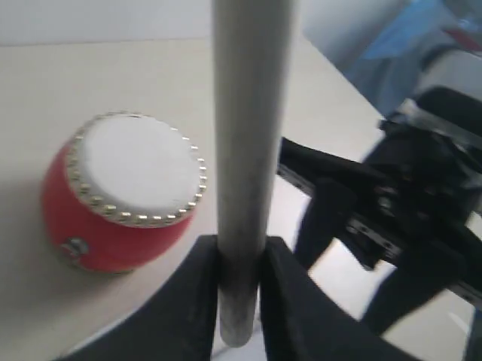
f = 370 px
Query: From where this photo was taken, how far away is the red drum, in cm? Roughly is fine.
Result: 30
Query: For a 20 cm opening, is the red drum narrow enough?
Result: Yes.
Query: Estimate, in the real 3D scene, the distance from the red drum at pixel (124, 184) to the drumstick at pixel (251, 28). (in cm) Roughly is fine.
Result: 27
